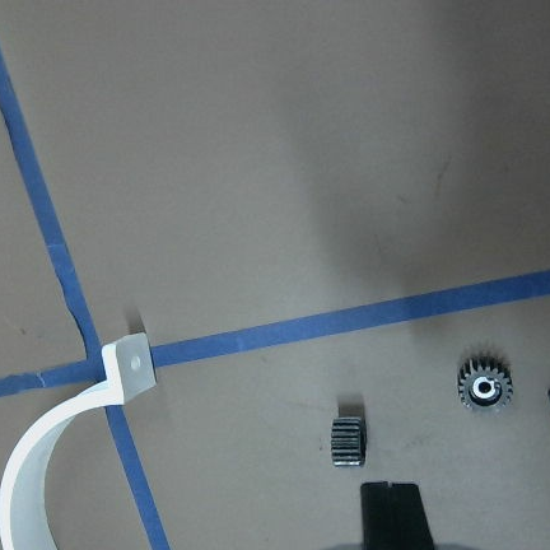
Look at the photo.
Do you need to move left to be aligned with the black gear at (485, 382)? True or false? False
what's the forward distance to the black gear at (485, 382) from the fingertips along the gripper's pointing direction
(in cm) ~9.7 centimeters
